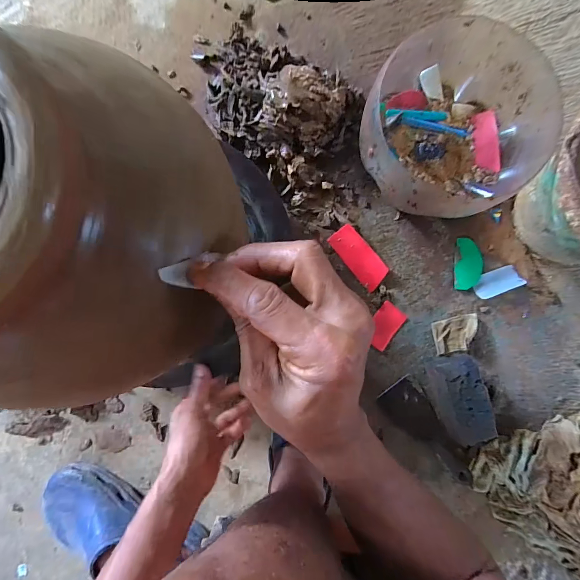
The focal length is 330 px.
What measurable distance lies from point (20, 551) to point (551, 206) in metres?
0.933

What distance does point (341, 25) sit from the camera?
54.5 cm

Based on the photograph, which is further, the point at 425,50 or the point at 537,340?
the point at 537,340

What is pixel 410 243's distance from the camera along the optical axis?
0.537 metres

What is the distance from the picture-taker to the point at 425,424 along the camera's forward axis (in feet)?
1.718

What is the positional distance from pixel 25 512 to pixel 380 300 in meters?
0.653

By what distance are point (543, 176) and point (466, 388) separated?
1.029ft

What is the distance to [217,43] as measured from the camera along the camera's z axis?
0.527m

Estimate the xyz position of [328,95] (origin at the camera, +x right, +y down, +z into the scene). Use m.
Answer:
(0.058, -0.289, 0.484)

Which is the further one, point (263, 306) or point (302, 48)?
point (302, 48)

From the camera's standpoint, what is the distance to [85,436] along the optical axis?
0.519m

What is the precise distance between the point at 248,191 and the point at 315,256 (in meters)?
0.296

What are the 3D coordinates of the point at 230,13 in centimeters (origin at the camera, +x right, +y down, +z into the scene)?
(-9.7, -45.0, 53.1)

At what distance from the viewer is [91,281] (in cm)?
16.1

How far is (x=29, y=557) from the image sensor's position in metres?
0.514

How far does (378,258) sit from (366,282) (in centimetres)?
4.4

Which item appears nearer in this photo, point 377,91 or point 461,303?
point 377,91

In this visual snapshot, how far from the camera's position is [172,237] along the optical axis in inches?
7.46

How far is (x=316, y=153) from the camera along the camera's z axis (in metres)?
0.506

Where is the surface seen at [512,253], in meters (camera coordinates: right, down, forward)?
(0.369, -0.060, 0.541)

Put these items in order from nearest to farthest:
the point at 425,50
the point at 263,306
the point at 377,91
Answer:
the point at 263,306 → the point at 377,91 → the point at 425,50

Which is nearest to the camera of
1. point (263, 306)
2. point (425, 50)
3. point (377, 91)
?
point (263, 306)

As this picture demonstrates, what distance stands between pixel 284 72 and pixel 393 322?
1.368ft
